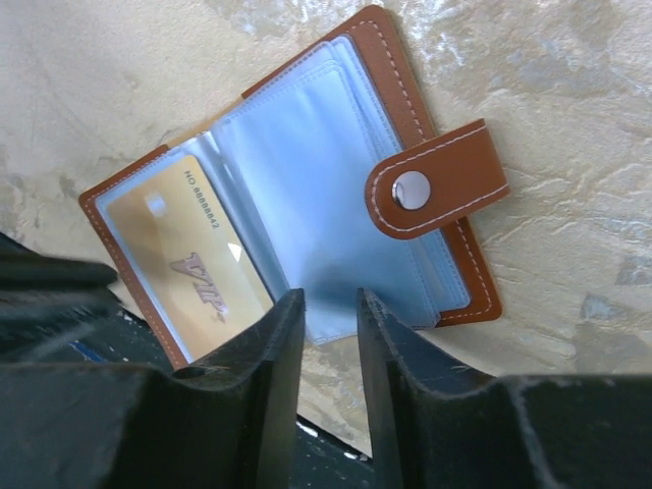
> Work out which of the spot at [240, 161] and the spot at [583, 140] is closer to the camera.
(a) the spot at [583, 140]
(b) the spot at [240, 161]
a
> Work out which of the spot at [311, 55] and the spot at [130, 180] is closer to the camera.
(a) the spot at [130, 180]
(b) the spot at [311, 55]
b
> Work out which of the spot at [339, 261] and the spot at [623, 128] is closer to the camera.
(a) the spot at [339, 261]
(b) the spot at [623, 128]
b
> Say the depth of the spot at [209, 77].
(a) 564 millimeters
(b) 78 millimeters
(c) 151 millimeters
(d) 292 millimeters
c
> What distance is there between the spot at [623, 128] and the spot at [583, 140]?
9 millimeters
